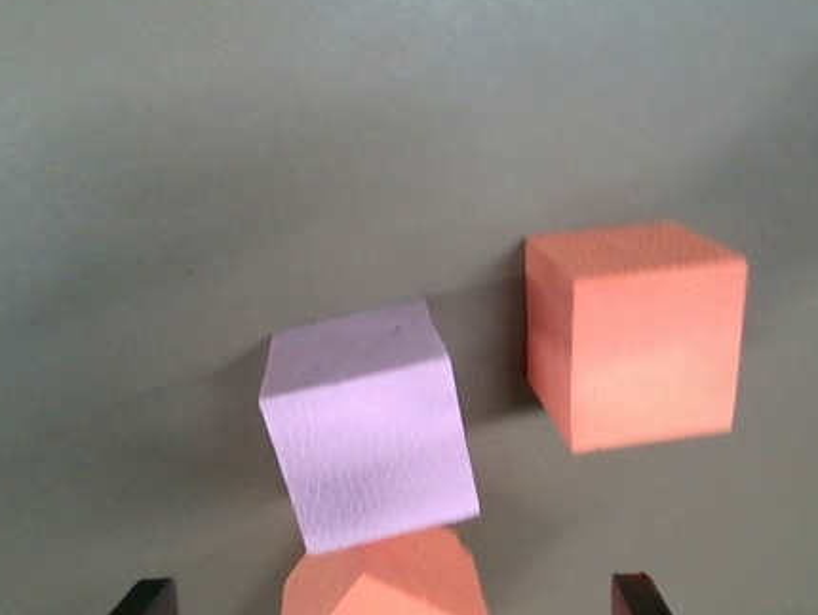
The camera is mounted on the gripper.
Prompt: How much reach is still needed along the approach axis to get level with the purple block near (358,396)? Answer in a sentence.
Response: Ignoring sideways offset, the purple block near (358,396) is ahead of the fingertips along the gripper's axis by 7.0 cm.

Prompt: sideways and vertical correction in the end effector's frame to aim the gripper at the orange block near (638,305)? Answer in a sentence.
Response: Aligning the claw with the orange block near (638,305) in the gripper's own frame takes 7.4 cm right and 5.3 cm up.

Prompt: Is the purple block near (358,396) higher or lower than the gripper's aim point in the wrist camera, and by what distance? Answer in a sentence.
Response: To bring the jaws onto the purple block near (358,396) vertically in the wrist view, the gripper should travel 2.6 cm up.

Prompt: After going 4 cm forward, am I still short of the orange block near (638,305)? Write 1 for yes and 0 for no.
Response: 1

